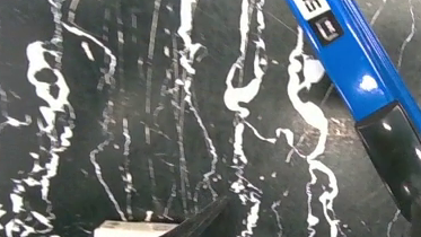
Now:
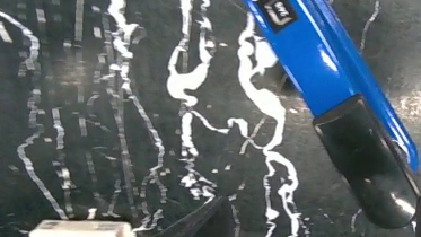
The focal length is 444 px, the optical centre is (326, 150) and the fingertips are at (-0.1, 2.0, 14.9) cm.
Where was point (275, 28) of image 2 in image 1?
[324, 43]
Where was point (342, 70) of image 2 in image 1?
[382, 80]
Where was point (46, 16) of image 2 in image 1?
[125, 37]
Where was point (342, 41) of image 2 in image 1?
[382, 56]
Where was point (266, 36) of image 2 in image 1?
[314, 52]
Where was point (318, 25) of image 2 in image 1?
[361, 40]
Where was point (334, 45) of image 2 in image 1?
[375, 58]
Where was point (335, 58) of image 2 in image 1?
[376, 69]
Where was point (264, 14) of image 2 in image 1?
[314, 31]
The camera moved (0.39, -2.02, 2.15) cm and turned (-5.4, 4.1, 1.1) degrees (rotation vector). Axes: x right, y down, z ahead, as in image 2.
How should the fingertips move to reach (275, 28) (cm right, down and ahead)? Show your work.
Match in image 1: (324, 43)
Lens distortion: small
Without the rotation = (324, 43) rotated by (5.4, -4.1, -1.1) degrees = (289, -2)
Disparity in y = -2 − 28 = -30 px
Pixels from centre = -2 − 150 = -152 px
Depth = (focal length × move down − pixels from centre × move ahead) ÷ disparity = (444 × (-2.02) − (-152) × 2.15) ÷ (-30) = (-896.88 − (-326.8)) ÷ (-30) = -570.08 ÷ (-30) = 19.0 cm
Right of the camera = (x − centre x) × depth ÷ focal length = (275 − 326) × 19.0 ÷ 444 = -2.2 cm
Down from the camera = (y − centre y) × depth ÷ focal length = (28 − 150) × 19.0 ÷ 444 = -5.2 cm
From the fingertips = (right, down, depth) − fingertips = (-2.2, -5.2, 19.0) − (-0.1, 2.0, 14.9) = (-2.1, -7.2, 4.1) cm
Would closing now pinch that exact spot? no
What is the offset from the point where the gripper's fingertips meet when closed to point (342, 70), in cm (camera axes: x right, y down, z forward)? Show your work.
Match in image 1: (382, 80)
Lens distortion: small
Without the rotation = (382, 80) rotated by (5.4, -4.1, -1.1) degrees = (349, 36)
Disparity in y = 36 − 70 = -34 px
Pixels from centre = 36 − 150 = -114 px
Depth = (focal length × move down − pixels from centre × move ahead) ÷ disparity = (444 × (-2.02) − (-114) × 2.15) ÷ (-34) = (-896.88 − (-245.1)) ÷ (-34) = -651.78 ÷ (-34) = 19.2 cm
Right of the camera = (x − centre x) × depth ÷ focal length = (342 − 326) × 19.2 ÷ 444 = 0.7 cm
Down from the camera = (y − centre y) × depth ÷ focal length = (70 − 150) × 19.2 ÷ 444 = -3.5 cm
From the fingertips = (right, down, depth) − fingertips = (0.7, -3.5, 19.2) − (-0.1, 2.0, 14.9) = (0.8, -5.5, 4.3) cm
Would closing now pinch that exact spot? no
